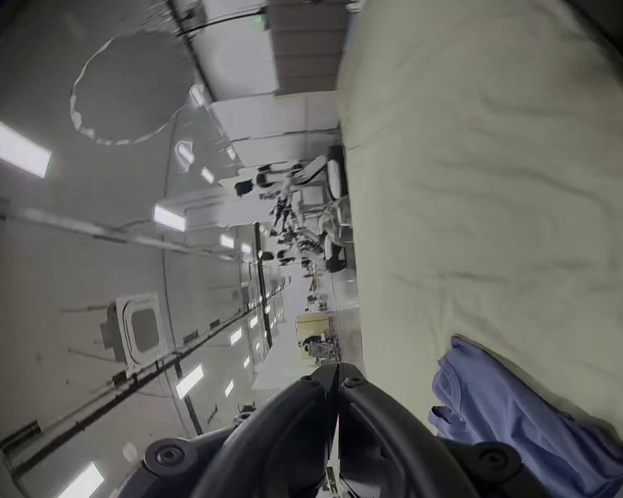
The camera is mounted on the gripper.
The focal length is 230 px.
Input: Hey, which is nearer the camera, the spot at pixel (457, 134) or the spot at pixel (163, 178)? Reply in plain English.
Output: In the comparison between the spot at pixel (457, 134) and the spot at pixel (163, 178), the closer to the camera is the spot at pixel (457, 134).
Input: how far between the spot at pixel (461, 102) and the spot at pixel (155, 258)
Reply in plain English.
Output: The distance separating the spot at pixel (461, 102) and the spot at pixel (155, 258) is roughly 7.36 m.
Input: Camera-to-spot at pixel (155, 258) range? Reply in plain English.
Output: Seen from the camera, the spot at pixel (155, 258) lies at a depth of 5.76 m.
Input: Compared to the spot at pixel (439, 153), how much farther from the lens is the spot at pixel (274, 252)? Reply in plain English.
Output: Compared with the spot at pixel (439, 153), the spot at pixel (274, 252) is farther from the lens by 3.85 m.
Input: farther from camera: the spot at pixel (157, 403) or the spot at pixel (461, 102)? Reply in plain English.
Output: Of the spot at pixel (157, 403) and the spot at pixel (461, 102), the more remote from the camera is the spot at pixel (157, 403).
